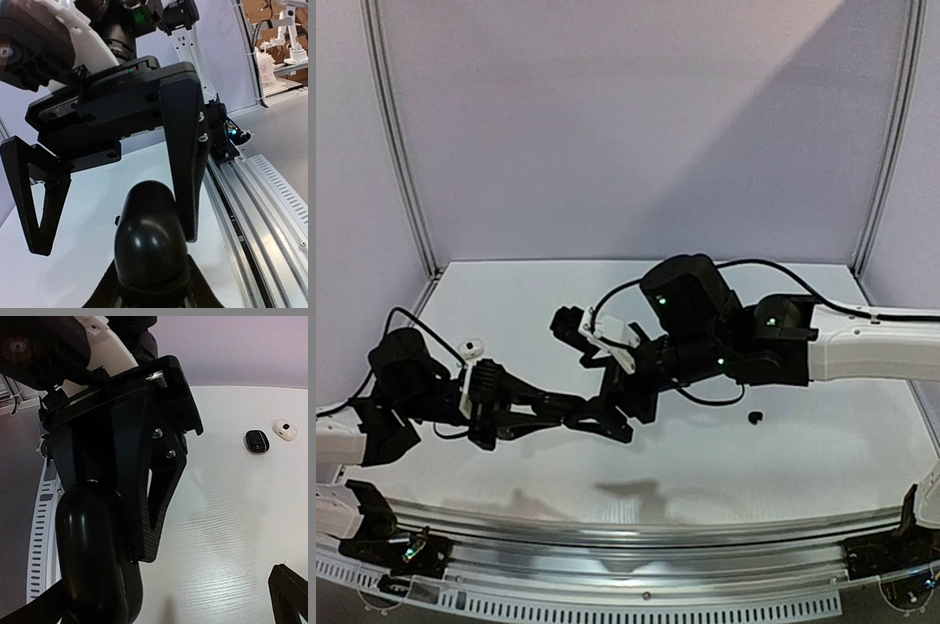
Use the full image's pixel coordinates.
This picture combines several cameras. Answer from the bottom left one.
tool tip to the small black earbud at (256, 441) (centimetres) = 37.3
